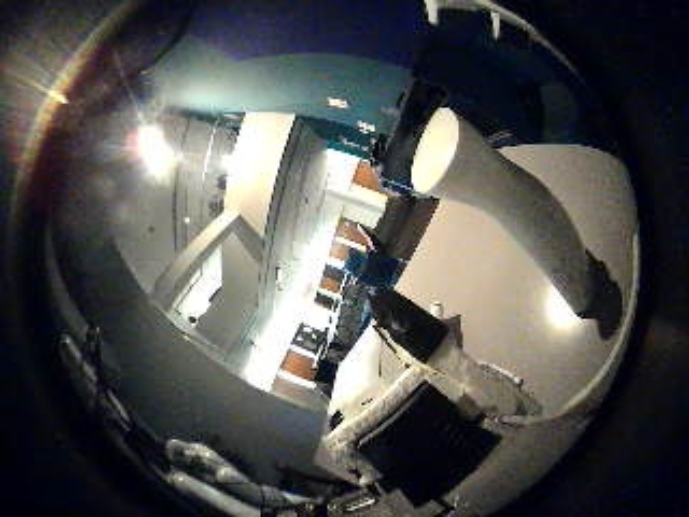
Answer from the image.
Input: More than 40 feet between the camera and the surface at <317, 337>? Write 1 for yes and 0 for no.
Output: 0
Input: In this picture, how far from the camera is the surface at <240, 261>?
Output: 11.8 feet.
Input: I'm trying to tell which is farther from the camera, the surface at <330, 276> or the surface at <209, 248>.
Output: The surface at <330, 276>.
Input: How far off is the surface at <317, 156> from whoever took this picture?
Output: 14.5 feet.
